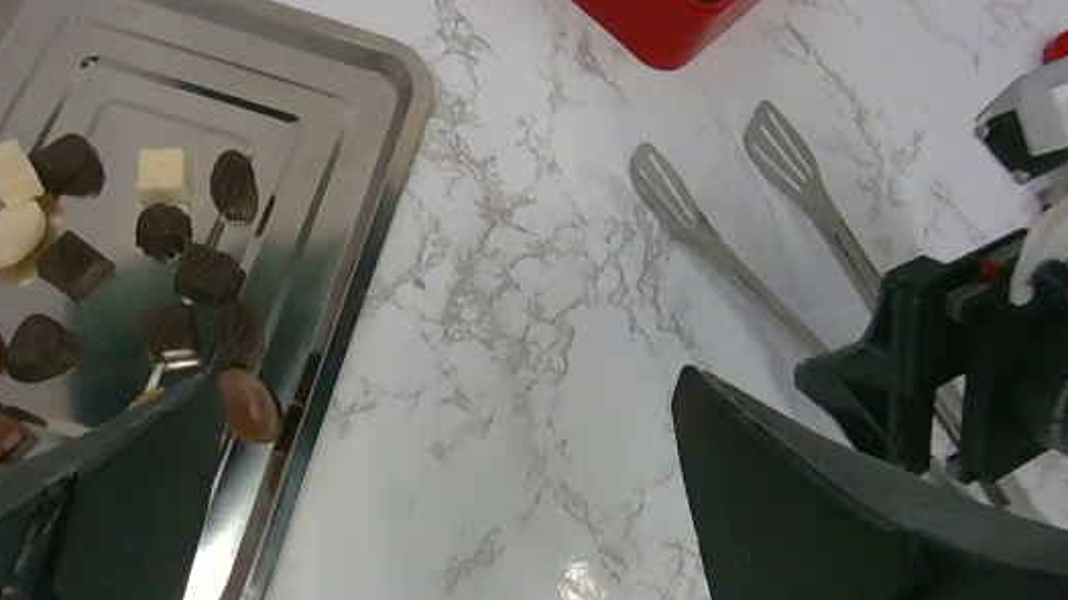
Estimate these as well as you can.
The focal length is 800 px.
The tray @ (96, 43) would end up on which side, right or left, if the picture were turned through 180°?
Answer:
right
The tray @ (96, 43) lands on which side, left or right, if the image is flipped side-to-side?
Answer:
right
